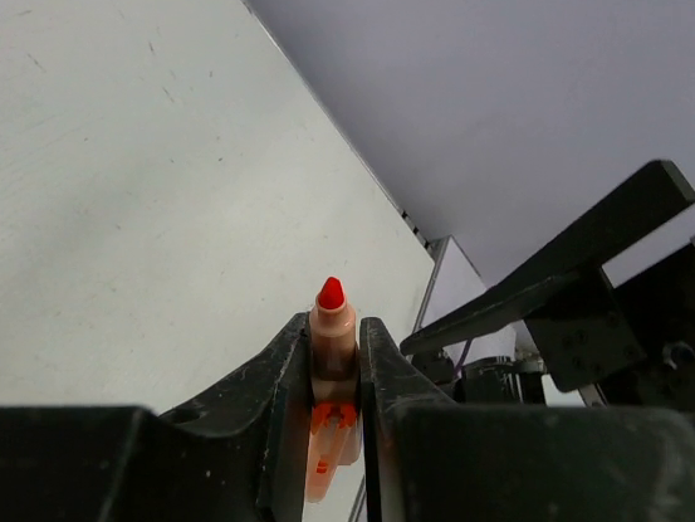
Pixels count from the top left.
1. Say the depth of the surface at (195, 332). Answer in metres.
~0.382 m
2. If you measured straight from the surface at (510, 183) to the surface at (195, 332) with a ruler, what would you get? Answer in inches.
~18.1 in
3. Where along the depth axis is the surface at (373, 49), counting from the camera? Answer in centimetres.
~60.0 cm
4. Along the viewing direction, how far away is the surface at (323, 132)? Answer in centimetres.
~59.5 cm
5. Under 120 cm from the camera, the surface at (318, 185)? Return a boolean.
true
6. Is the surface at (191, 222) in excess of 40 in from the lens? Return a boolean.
false
